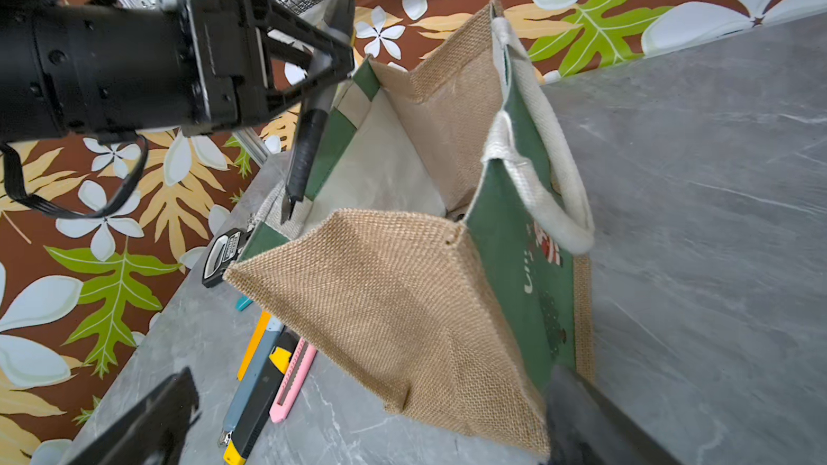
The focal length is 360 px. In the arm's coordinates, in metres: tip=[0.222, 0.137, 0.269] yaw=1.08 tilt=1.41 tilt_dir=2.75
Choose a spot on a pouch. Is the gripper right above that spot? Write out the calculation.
Pouch: at (405, 302)
Spot straight below the gripper: below the image
Error right in the image ≈ -0.026 m
Error up in the image ≈ 0.100 m
Image right, in the arm's axes = (cos(yaw), sin(yaw)) = (cos(1.08), sin(1.08)) = (0.471, 0.882)
Image up, in the arm's axes = (-sin(yaw), cos(yaw)) = (-0.882, 0.471)
Move = error right * image right + error up * image up = -0.026 * (0.471, 0.882) + 0.100 * (-0.882, 0.471) = (-0.100, 0.024) m
Target = tip + move = (0.222, 0.137) + (-0.100, 0.024) = (0.122, 0.161) m
Distance to move = sqrt((-0.100)^2 + 0.024^2) = 0.103 m
Lined up (within 0.02 m)? 0.103 >= 0.02, so no
